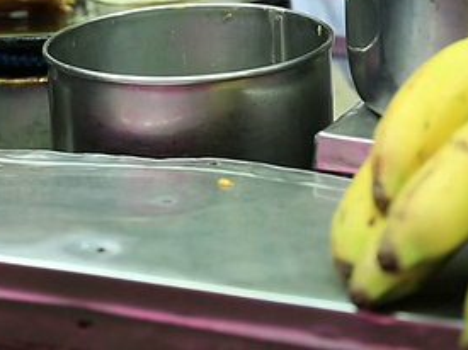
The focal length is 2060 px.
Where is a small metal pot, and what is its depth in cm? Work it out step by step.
Location: (191, 82)
Opposite edges: (48, 85), (331, 82)
Size in the image = sqrt((331 - 48)^2 + (85 - 82)^2) = 283 px
Physical size: about 24.9 cm
Depth = focal length * physical size / size in the image = 2060 * 24.9 / 283 = 181.3 cm
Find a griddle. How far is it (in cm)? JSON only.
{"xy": [5, 31], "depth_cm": 217.6}
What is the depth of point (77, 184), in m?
1.718
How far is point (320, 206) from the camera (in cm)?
166.2
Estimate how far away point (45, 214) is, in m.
1.663
